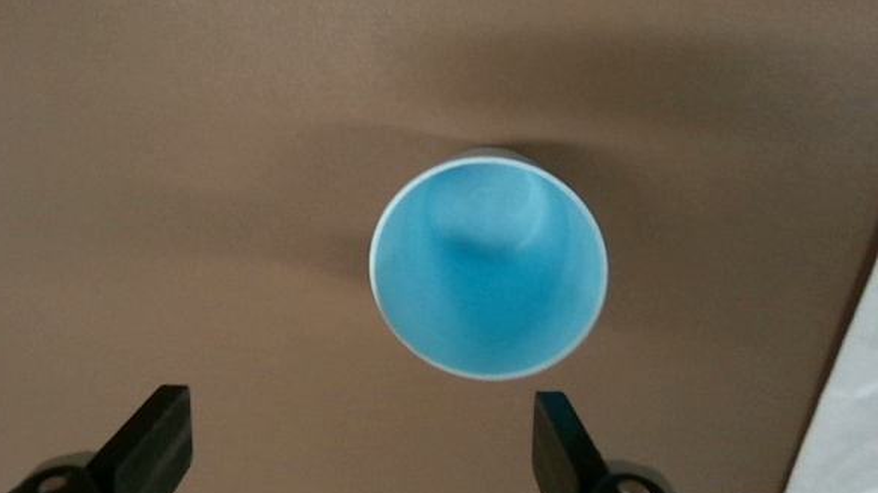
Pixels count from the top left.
**Where along the depth axis is the blue cup at [488, 257], counting from the camera?
(a) 0.532 m (b) 1.039 m (c) 0.272 m**
c

**Gripper-to-blue cup at [488, 257] alignment offset, please.
(a) left: 0.051 m / down: 0.024 m (b) right: 0.051 m / up: 0.024 m (c) right: 0.051 m / down: 0.024 m (d) left: 0.051 m / up: 0.024 m**
b

